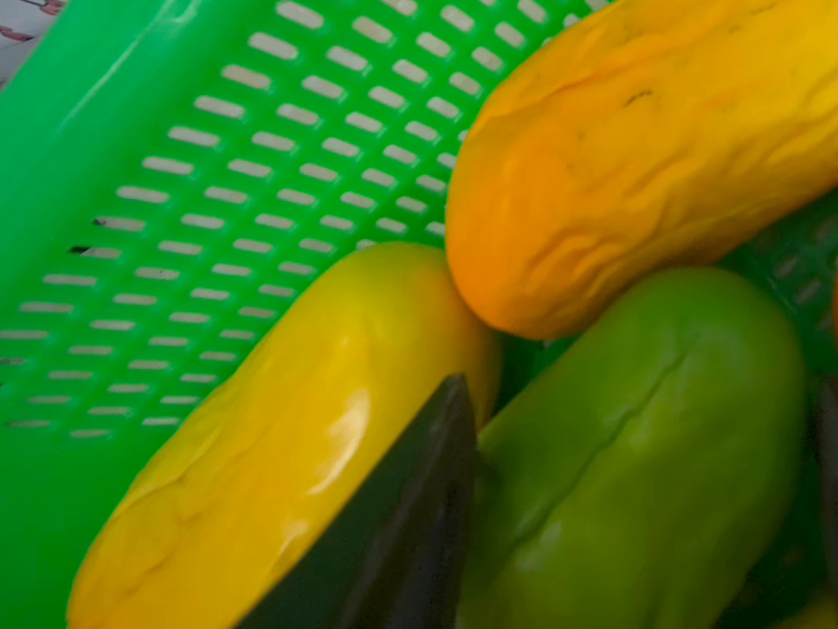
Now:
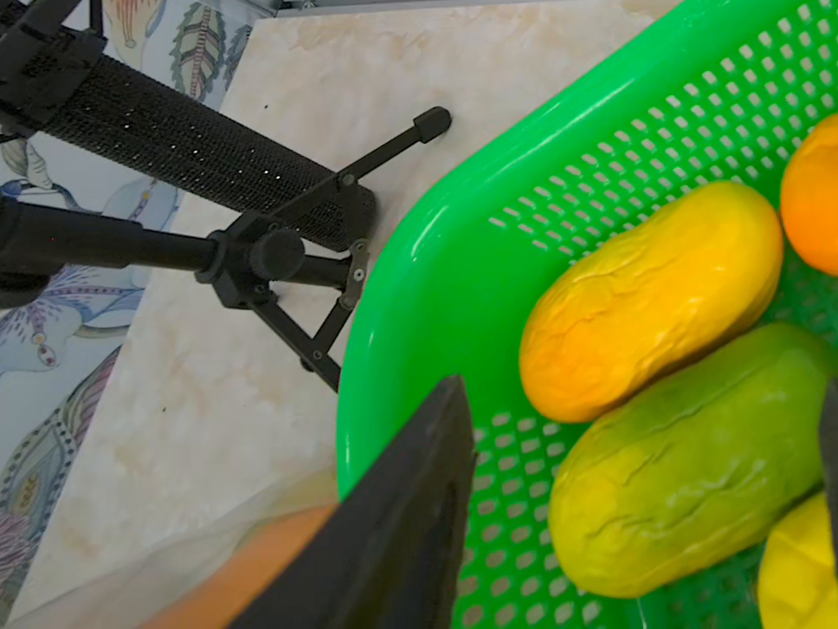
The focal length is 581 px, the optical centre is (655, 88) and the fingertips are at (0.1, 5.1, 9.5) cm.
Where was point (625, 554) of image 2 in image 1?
out of view
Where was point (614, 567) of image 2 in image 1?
out of view
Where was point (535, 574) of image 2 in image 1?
out of view
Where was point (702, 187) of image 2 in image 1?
[341, 266]
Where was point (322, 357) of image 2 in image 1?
out of view
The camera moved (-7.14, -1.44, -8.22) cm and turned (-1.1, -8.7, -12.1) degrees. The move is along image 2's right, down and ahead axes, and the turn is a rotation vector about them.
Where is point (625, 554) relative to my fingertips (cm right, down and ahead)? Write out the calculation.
Match in image 1: out of view, so can't triangulate
Estimated depth ≈ 16.3 cm
Right of the camera ≈ -0.8 cm
Down from the camera ≈ 12.2 cm
From the fingertips = (right, down, depth) - fingertips = (-0.8, 12.2, 16.3) - (0.1, 5.1, 9.5) = (-0.9, 7.1, 6.8) cm
If I closed now, would that point be between the fingertips? no
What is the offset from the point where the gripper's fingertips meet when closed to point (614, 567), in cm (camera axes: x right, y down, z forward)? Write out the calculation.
Match in image 1: out of view, so can't triangulate
Estimated depth ≈ 16.3 cm
Right of the camera ≈ -1.1 cm
Down from the camera ≈ 12.5 cm
From the fingertips = (right, down, depth) - fingertips = (-1.1, 12.5, 16.3) - (0.1, 5.1, 9.5) = (-1.2, 7.4, 6.8) cm
If I closed now, would that point be between the fingertips? no
